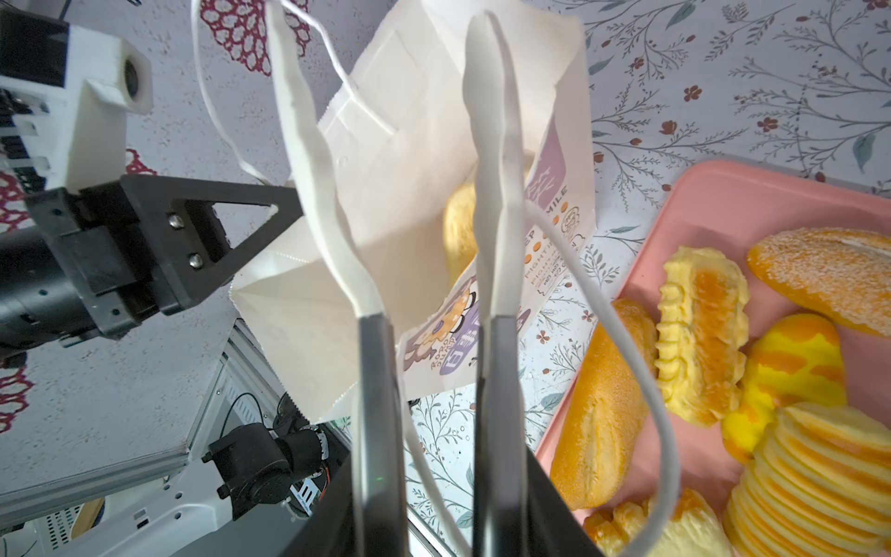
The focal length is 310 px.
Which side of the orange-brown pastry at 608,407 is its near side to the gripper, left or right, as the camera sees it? Left.
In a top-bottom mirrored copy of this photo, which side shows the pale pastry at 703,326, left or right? Right.
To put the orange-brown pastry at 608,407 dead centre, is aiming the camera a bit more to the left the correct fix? No.
